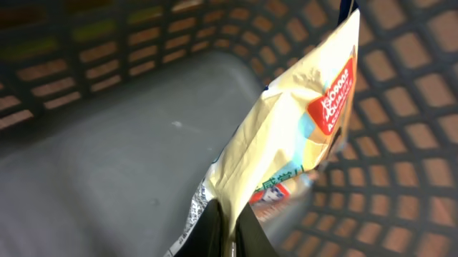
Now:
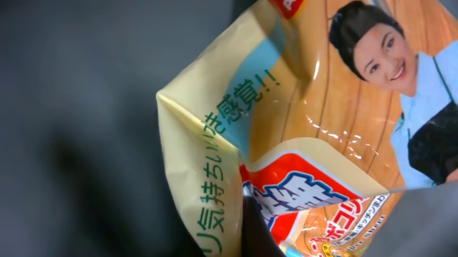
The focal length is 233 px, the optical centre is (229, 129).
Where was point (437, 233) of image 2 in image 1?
[284, 218]
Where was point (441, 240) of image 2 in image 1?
[288, 222]
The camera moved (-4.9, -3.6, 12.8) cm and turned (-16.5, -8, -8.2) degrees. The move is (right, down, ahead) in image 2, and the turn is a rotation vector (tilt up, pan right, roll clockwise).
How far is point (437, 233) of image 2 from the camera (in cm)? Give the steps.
In image 1: (284, 218)
Lens distortion: small
Corrected for the turn = (284, 218) rotated by (16.5, 8, 8.2) degrees = (306, 158)
Shift in x = 306 - 437 = -131 px
Pixels from centre = 306 - 229 = 77 px
Depth = (focal length * move right - pixels from centre * move ahead) / shift = (233 * (-4.9) - 77 * 12.8) / (-131) = (-1141.7 - 985.6) / (-131) = -2127.3 / (-131) = 16.2 cm
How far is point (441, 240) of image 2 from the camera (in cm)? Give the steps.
In image 1: (288, 222)
Lens distortion: small
Corrected for the turn = (288, 222) rotated by (16.5, 8, 8.2) degrees = (309, 162)
Shift in x = 309 - 441 = -132 px
Pixels from centre = 309 - 229 = 80 px
Depth = (focal length * move right - pixels from centre * move ahead) / shift = (233 * (-4.9) - 80 * 12.8) / (-132) = (-1141.7 - 1024) / (-132) = -2165.7 / (-132) = 16.4 cm
